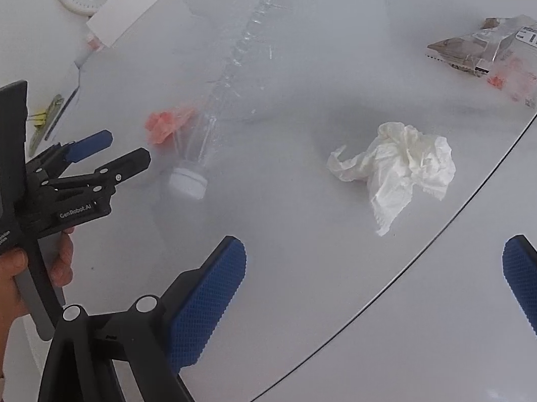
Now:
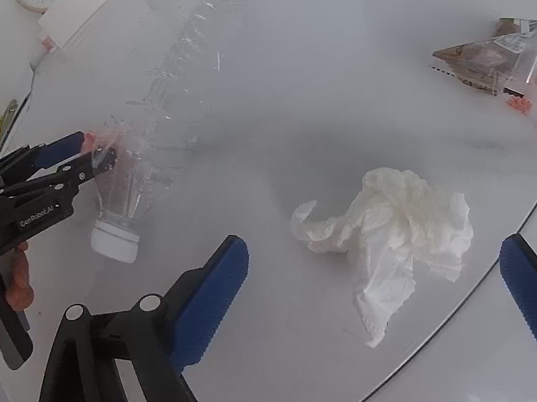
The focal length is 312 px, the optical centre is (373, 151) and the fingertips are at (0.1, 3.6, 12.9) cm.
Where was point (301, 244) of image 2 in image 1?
[334, 175]
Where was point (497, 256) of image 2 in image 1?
[475, 188]
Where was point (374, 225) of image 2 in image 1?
[384, 155]
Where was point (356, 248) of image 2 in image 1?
[372, 172]
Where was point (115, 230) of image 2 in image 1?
[191, 173]
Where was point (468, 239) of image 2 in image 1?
[451, 172]
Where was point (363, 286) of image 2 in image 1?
[375, 193]
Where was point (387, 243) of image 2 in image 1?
[392, 167]
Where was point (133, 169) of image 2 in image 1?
[208, 128]
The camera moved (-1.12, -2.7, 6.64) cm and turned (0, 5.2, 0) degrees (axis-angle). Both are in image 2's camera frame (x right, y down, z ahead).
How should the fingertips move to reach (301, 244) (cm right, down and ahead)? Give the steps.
Match in image 1: (334, 175)
Lens distortion: small
Without the rotation = (334, 175) rotated by (0, -5.2, 0) degrees = (305, 175)
Parallax in y = 175 - 244 = -69 px
Pixels from centre = 175 - 151 = 24 px
Depth = (focal length * move down - pixels from centre * move ahead) / parallax = (312 * (-2.7) - 24 * 6.64) / (-69) = (-842.4 - 159.36) / (-69) = -1001.76 / (-69) = 14.5 cm
Right of the camera ~ -3.5 cm
Down from the camera ~ 4.5 cm
Offset = (right, down, depth) - fingertips = (-3.5, 4.5, 14.5) - (0.1, 3.6, 12.9) = (-3.6, 0.9, 1.6) cm
Between the fingers? maybe
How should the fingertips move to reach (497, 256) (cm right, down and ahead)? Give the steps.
Match in image 1: (475, 188)
Lens distortion: too large to triangulate
Estimated depth ~ 13.9 cm
Right of the camera ~ 6.1 cm
Down from the camera ~ 5.2 cm
Offset = (right, down, depth) - fingertips = (6.1, 5.2, 13.9) - (0.1, 3.6, 12.9) = (6.0, 1.6, 1.0) cm
Between the fingers? no
